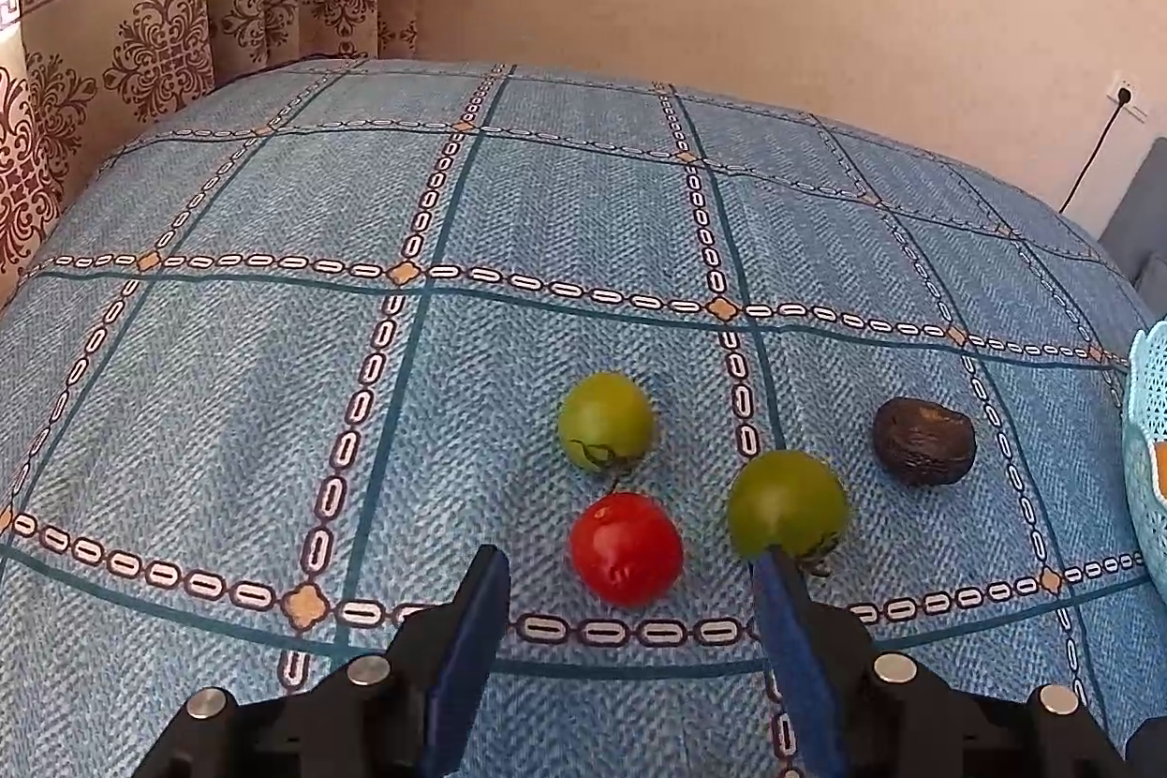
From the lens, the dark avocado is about 17.8cm away.
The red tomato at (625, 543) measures 2.5cm across.
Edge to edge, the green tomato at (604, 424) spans 2.8cm.
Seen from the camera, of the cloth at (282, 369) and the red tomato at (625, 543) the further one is the cloth.
